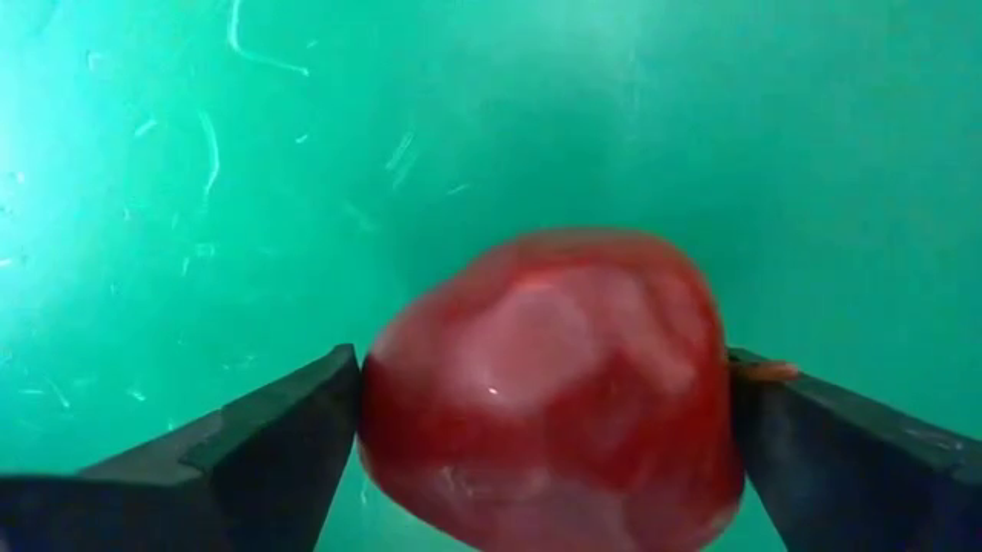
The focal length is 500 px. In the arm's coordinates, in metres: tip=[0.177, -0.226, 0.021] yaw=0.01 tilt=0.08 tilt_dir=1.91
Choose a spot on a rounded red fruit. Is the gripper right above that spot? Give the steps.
Rounded red fruit: pixel (547, 390)
Where the gripper would land: (541, 367)
Error right in the picture ≈ -0.001 m
Error up in the picture ≈ 0.008 m, ignoring height (the point only appears below the landing spot because of the viewpoint)
Picture right, in the arm's axes = (cos(yaw), sin(yaw)) = (cos(0.01), sin(0.01)) = (1.000, 0.010)
Picture up, in the arm's axes = (-sin(yaw), cos(yaw)) = (-0.010, 1.000)
Move = error right · picture right + error up · picture up = -0.001 · (1.000, 0.010) + 0.008 · (-0.010, 1.000) = (-0.001, 0.008) m
New position = tip + move = (0.177, -0.226) + (-0.001, 0.008) = (0.176, -0.218) m
Distance to move = √((-0.001)² + 0.008²) = 0.008 m
Lined up (within 0.02 m)? 0.008 < 0.02, so yes
